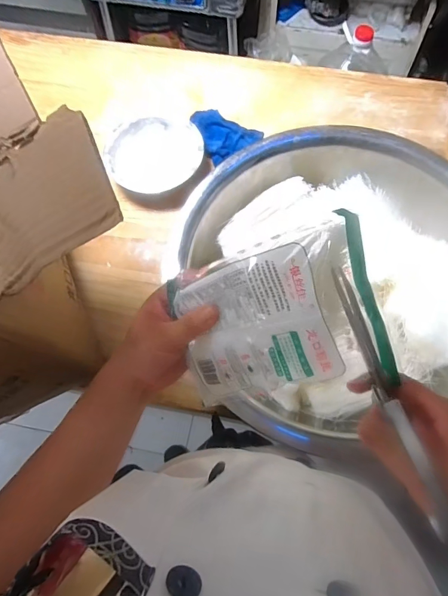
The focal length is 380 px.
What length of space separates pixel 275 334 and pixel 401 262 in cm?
46.3

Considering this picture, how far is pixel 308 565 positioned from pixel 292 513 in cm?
4.9

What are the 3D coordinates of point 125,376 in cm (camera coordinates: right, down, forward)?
(-9.3, 7.5, 36.2)

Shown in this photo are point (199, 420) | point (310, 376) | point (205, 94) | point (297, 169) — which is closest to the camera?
point (310, 376)

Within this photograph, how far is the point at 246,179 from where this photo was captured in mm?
651

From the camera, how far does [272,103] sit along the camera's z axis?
85.6cm

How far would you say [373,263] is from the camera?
69.0cm

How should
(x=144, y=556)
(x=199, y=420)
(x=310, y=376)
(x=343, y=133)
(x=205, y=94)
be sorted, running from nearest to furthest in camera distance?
(x=144, y=556), (x=310, y=376), (x=199, y=420), (x=343, y=133), (x=205, y=94)

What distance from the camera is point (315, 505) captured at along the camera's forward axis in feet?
1.030

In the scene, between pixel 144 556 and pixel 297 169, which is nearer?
pixel 144 556

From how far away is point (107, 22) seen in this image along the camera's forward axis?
1594 millimetres

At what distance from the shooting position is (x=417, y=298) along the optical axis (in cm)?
62.5

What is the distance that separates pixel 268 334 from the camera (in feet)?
1.037

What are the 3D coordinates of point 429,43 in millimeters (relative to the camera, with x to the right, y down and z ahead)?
(874, -1075, 1606)

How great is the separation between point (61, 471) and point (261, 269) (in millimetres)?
252

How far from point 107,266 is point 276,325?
1.694ft

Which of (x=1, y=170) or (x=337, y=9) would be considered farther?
(x=337, y=9)

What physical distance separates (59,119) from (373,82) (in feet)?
2.620

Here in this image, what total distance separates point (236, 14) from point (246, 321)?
154.7cm

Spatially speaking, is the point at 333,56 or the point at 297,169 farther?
the point at 333,56

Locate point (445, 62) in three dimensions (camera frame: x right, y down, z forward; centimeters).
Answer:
(95.0, -100.4, 161.2)

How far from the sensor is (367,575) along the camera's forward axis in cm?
25.8

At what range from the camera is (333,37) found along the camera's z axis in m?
1.641
